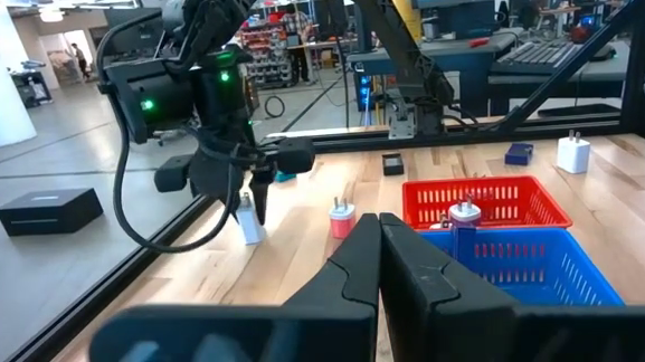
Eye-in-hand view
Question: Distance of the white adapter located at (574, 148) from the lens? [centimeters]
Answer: 52.7 centimeters

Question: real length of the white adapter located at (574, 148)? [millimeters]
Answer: 58 millimeters

